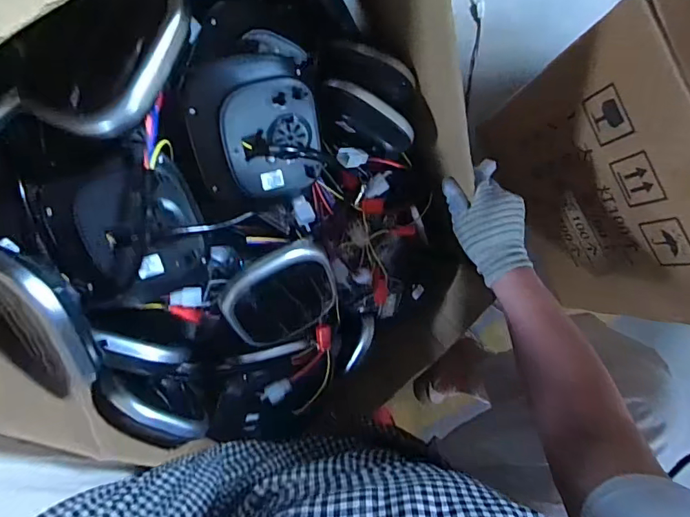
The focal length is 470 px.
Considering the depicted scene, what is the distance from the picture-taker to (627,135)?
55.8 cm

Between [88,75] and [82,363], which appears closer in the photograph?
[88,75]

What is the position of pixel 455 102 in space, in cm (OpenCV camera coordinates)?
(10.0, -14.0, 41.2)

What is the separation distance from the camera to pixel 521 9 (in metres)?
0.99

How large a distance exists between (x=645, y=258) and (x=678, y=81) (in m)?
0.26

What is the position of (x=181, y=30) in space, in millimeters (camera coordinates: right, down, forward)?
(-124, -175, 371)

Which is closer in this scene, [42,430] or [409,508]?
[409,508]

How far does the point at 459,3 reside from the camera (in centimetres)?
97.1

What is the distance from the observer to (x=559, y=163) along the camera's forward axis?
0.71 meters

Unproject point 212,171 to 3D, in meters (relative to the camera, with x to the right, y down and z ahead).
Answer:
(-0.119, -0.080, 0.444)

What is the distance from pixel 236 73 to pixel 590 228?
1.900 ft

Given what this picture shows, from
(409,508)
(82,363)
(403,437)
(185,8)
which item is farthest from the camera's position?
(403,437)

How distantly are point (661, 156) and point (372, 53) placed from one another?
35.9 cm

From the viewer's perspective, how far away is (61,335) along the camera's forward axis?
1.283 feet

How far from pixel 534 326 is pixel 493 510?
0.21m

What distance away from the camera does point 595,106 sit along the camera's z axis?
59.1cm

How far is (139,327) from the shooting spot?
1.708 ft

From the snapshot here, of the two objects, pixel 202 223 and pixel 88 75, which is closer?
pixel 88 75

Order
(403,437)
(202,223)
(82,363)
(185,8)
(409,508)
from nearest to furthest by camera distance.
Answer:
(409,508) → (185,8) → (82,363) → (202,223) → (403,437)

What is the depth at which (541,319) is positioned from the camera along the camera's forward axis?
1.543 feet

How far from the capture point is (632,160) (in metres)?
0.57

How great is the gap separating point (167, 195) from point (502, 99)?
691mm

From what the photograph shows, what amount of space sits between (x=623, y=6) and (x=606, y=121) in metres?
0.14
